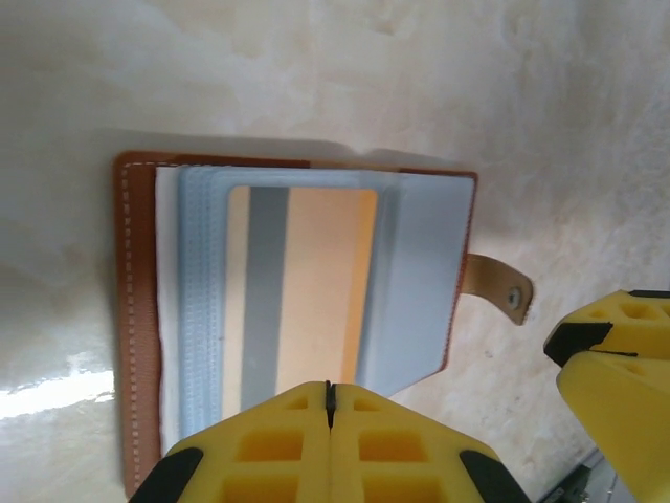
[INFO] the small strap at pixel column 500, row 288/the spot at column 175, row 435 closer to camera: the spot at column 175, row 435
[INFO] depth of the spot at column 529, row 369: 12.2 inches
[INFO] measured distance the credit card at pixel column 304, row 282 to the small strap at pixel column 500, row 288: 4.1 inches
